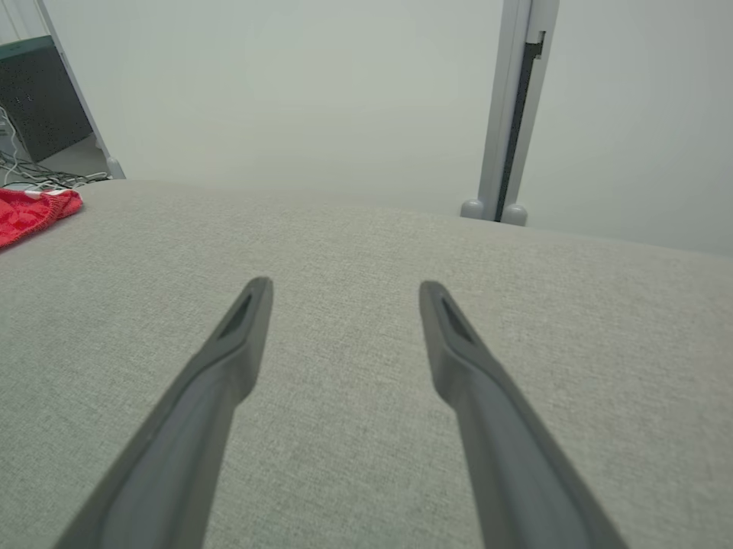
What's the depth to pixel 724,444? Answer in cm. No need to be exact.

19

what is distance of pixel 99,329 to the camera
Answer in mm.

273

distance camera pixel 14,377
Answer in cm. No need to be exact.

24

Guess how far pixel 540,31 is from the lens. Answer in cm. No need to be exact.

49

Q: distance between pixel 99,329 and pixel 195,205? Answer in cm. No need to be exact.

22

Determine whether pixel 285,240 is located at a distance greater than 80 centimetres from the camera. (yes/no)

No.

